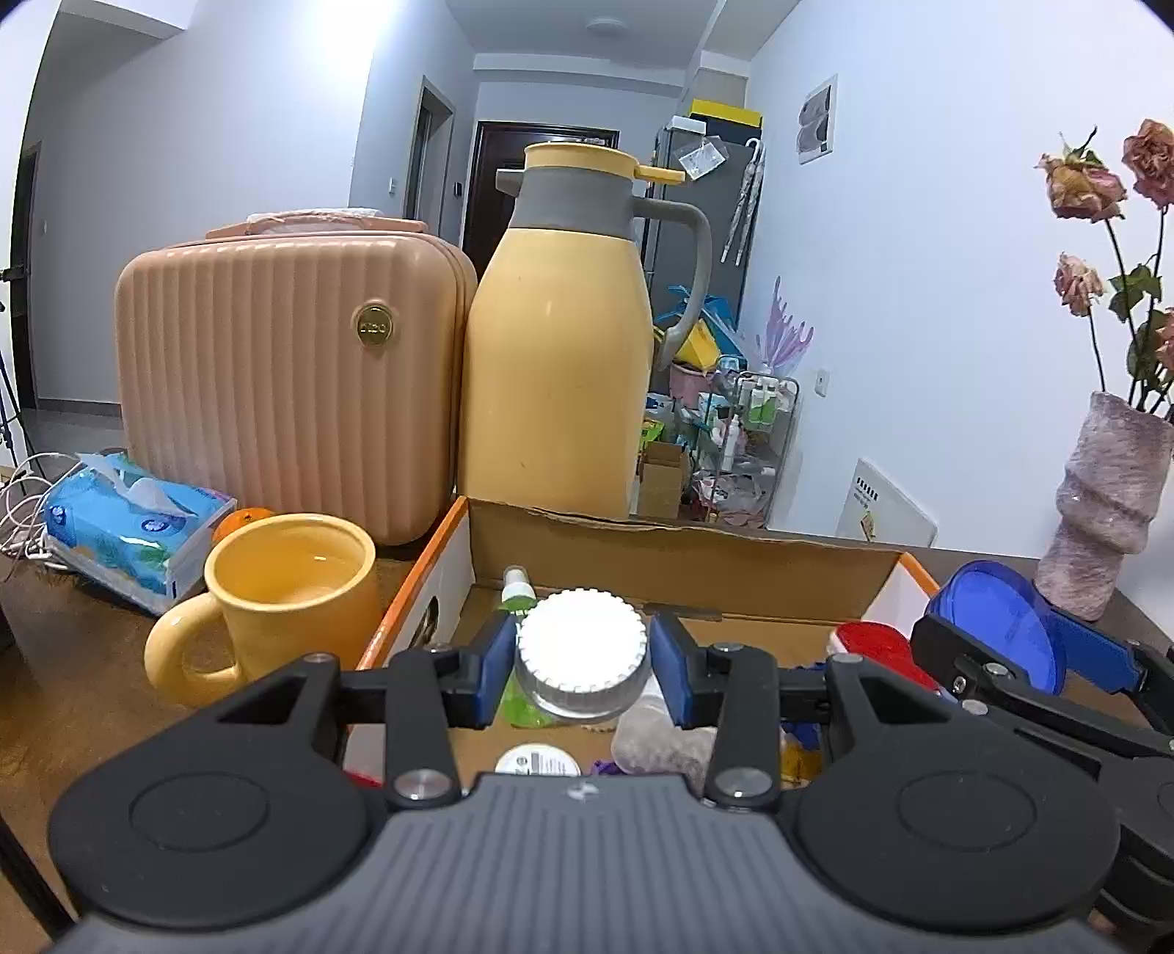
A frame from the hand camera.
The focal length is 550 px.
Which is nearer to bumping into the bottom border of the picture: the yellow thermos jug or the green bottle at 516,588?
1. the green bottle 2. the yellow thermos jug
1.
To bring the white ribbed cap at 581,643 into the middle of the view after focusing on the yellow mug, should I tell the operator to pan left or right?
1. right 2. left
1.
After turning this image a quarter turn clockwise, is the yellow mug below or above the white ribbed cap at 581,643?
1. above 2. below
1.
If a robot cleared objects in order of distance from the camera, nearest first, would the white ribbed cap at 581,643 be cleared before the green bottle at 516,588?
1. yes 2. no
1.
